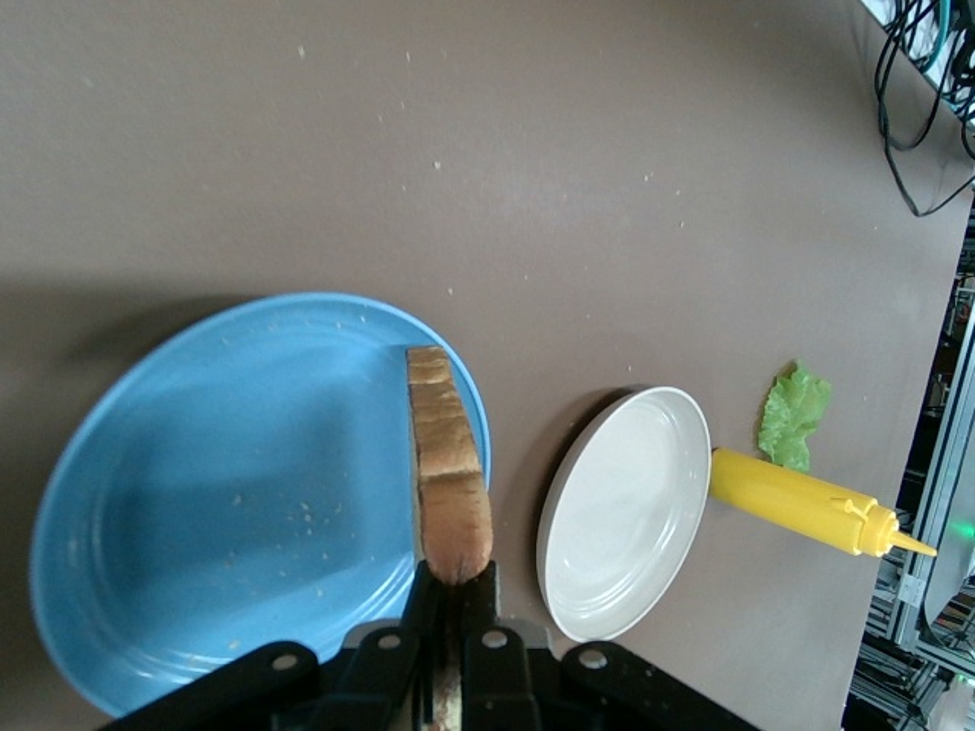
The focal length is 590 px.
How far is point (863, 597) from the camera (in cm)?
113.5
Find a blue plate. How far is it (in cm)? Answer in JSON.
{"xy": [224, 513], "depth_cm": 25.2}
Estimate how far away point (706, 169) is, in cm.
45.7
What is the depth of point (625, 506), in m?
0.478
